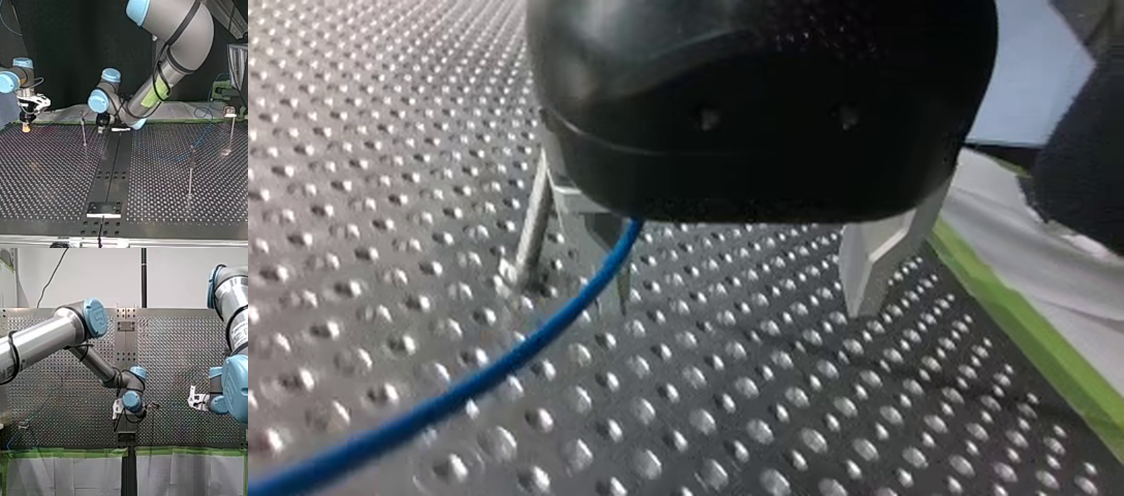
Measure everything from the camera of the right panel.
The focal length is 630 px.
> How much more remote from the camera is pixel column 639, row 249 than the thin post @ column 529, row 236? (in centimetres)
About 5.6 centimetres.
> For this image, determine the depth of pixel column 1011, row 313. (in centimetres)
About 36.8 centimetres.
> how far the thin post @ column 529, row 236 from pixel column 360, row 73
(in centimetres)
About 18.3 centimetres.
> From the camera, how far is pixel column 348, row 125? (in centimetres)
About 27.6 centimetres.
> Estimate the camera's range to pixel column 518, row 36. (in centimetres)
About 49.4 centimetres.
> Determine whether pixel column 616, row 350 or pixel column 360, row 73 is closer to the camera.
Pixel column 616, row 350.
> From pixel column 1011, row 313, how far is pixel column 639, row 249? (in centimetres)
About 23.2 centimetres.
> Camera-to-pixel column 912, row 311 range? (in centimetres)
About 32.1 centimetres.
